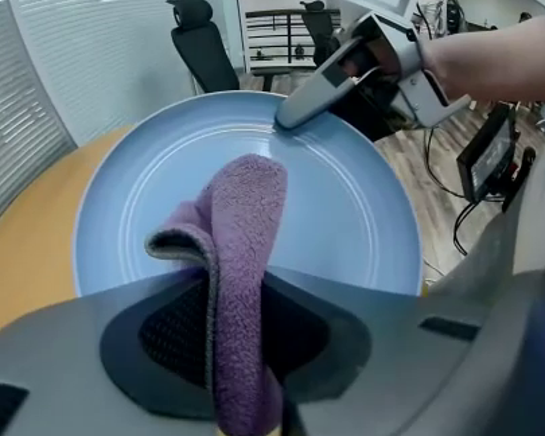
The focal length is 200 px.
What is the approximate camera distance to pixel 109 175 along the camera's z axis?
0.125 metres

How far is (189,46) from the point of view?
26.10 inches

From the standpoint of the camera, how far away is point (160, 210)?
0.145 metres

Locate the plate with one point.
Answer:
(358, 213)

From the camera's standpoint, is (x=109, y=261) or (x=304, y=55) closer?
(x=109, y=261)

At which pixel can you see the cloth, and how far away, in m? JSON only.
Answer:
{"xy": [241, 267], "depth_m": 0.096}

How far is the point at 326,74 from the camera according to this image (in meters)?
0.146

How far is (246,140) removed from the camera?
0.187 metres

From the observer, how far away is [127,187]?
0.136 metres

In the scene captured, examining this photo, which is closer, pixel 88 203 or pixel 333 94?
pixel 88 203

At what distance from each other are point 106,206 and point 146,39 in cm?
121.6

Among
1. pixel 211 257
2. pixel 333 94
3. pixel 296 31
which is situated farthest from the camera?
pixel 296 31

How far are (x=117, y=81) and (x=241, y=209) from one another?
1.054 m

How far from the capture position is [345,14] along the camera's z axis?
0.131m

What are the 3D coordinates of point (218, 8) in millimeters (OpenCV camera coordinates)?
(-454, -2163, 1356)

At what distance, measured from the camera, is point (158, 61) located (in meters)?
0.831

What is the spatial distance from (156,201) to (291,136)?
0.142 meters

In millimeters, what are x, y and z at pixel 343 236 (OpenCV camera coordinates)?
(61, 17, 180)

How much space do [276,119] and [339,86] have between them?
0.066 meters
